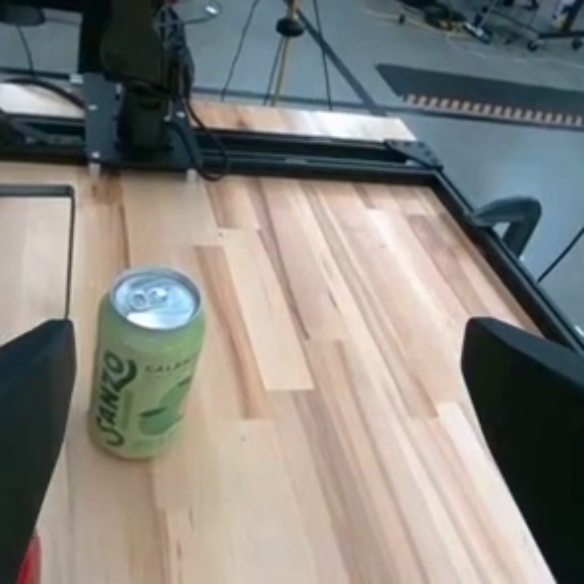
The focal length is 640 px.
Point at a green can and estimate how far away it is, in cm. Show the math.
Location: (153, 305)
Edge pixels: (96, 357), (194, 368)
Size in the image = sqrt((194 - 96)^2 + (368 - 357)^2) = 99 px
Physical size ≈ 5.9 cm
Distance from the camera = focal length * physical size / size in the image = 640 * 5.9 / 99 = 38.1 cm
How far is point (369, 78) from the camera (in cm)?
343.0
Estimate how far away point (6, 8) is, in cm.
104.5
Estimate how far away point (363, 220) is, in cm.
71.2
